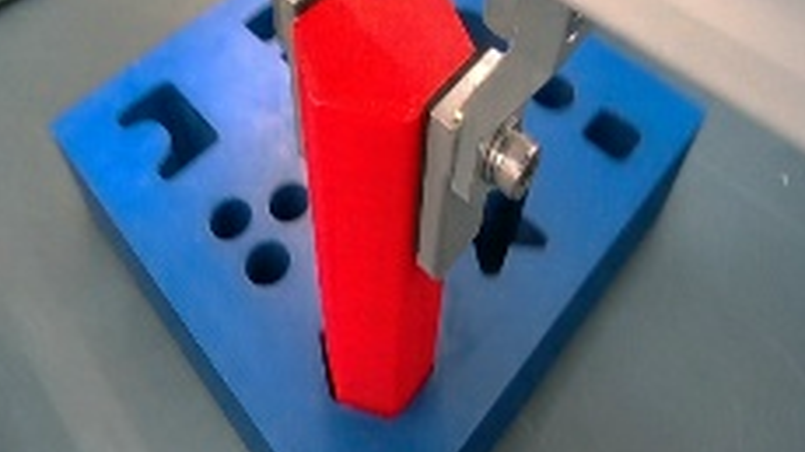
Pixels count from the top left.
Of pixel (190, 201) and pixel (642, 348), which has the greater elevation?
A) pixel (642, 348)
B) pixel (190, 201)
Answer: B
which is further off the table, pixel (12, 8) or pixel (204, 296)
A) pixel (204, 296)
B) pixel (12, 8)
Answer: A
